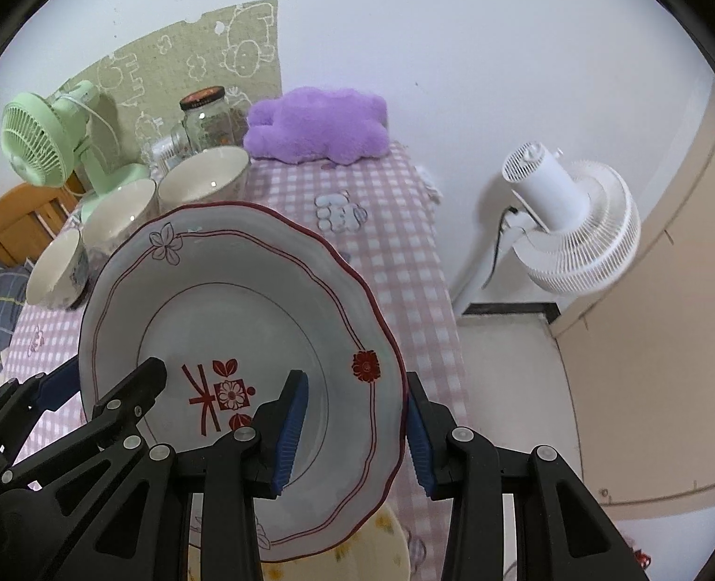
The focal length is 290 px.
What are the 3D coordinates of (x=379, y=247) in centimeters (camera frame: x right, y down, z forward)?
(2.5, -4.8, 32.5)

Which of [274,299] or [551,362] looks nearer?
[274,299]

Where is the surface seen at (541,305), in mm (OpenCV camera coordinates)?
(805, 55, 1079)

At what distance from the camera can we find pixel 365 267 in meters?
0.31

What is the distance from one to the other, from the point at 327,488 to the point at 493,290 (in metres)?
1.02

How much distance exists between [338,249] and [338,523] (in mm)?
273

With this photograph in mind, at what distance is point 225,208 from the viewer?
114 millimetres

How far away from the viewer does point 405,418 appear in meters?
0.10

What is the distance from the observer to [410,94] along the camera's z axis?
417mm

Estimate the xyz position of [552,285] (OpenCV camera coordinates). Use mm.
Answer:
(346, -14, 428)

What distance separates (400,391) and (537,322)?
1.30 metres

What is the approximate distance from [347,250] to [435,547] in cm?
30.8

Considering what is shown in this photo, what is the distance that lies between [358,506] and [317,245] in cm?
10.8

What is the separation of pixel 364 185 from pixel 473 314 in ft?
2.91

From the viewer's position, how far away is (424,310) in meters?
0.28

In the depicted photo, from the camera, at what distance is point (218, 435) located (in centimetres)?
11.4

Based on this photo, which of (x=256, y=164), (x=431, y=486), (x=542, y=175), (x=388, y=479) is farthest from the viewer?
(x=256, y=164)

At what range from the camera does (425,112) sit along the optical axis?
0.45 m

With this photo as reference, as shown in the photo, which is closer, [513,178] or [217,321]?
[217,321]

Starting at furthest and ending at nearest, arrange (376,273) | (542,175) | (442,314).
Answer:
(542,175)
(376,273)
(442,314)

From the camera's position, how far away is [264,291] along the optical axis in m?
0.13

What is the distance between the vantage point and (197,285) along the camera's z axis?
127 millimetres
